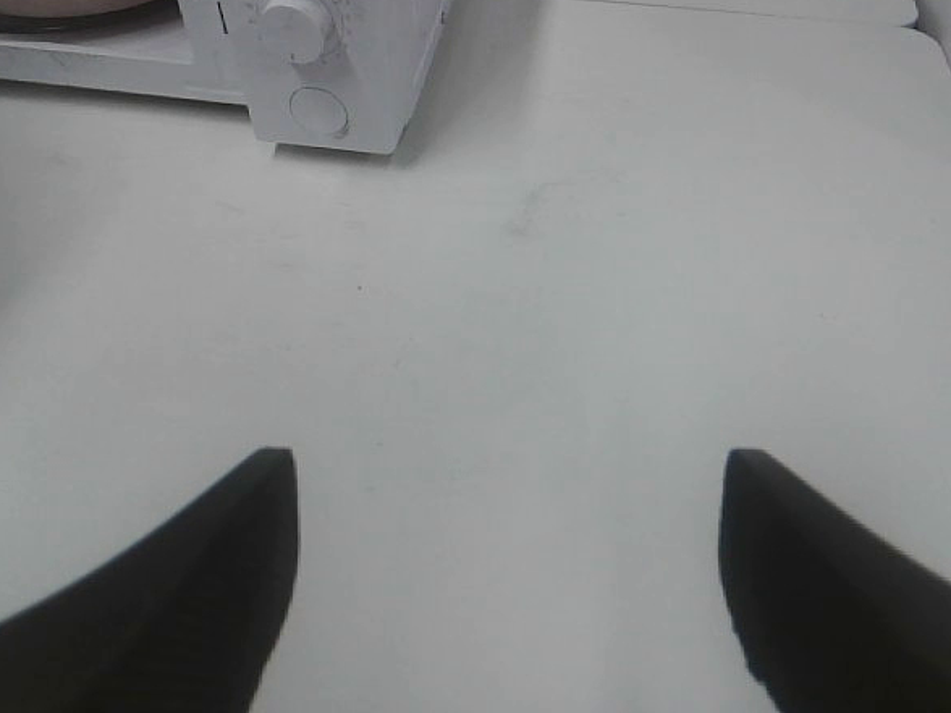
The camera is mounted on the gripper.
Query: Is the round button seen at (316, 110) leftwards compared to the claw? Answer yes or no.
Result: yes
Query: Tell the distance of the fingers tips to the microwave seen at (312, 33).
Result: From the fingertips, the distance to the microwave comes to 38.2 cm.
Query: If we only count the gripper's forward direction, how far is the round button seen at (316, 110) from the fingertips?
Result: Measured along the approach axis, the fingertips are short of the round button seen at (316, 110) by 41.2 cm.
